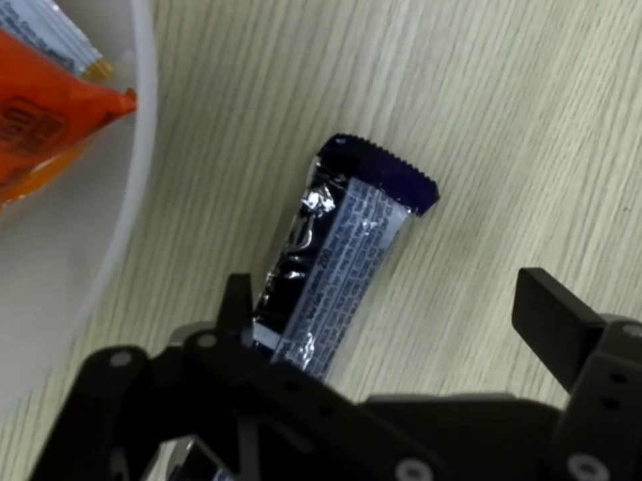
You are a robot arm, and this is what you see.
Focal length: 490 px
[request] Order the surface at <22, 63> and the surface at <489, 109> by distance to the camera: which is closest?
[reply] The surface at <22, 63> is closer.
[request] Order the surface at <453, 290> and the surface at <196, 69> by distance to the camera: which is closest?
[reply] The surface at <196, 69> is closer.
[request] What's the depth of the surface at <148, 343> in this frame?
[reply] Somewhere near 0.194 m.
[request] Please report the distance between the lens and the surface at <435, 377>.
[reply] Depth: 0.213 m.
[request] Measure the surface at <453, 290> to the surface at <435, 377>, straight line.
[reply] About 0.038 m apart.
